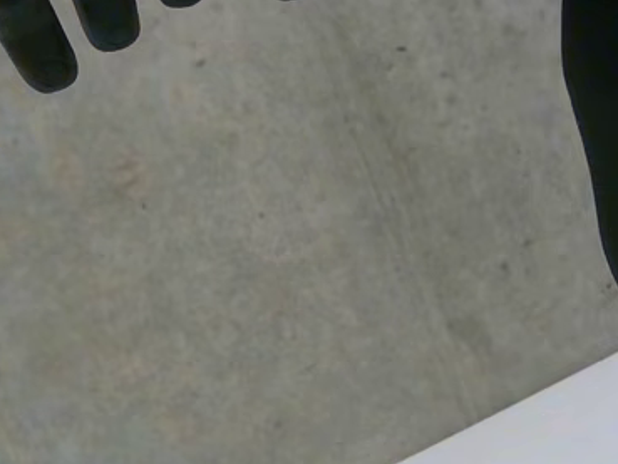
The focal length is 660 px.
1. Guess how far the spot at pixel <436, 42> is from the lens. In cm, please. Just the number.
72.5
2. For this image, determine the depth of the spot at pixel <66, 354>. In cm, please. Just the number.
67.0
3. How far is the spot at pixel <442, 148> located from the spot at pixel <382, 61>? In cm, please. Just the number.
11.7
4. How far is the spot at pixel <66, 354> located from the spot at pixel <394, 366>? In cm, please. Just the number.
35.1
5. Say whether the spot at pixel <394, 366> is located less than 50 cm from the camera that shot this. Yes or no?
no
